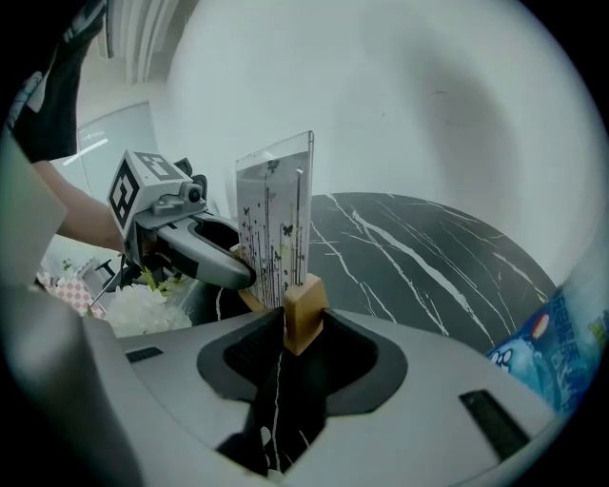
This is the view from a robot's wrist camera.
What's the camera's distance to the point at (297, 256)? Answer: It's about 10.0 cm away.
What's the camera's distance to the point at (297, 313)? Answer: It's about 10.1 cm away.
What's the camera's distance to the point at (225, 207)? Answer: It's about 125.3 cm away.
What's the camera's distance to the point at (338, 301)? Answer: It's about 13.6 cm away.
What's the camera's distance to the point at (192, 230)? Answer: It's about 12.0 cm away.
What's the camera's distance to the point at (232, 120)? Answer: It's about 62.4 cm away.
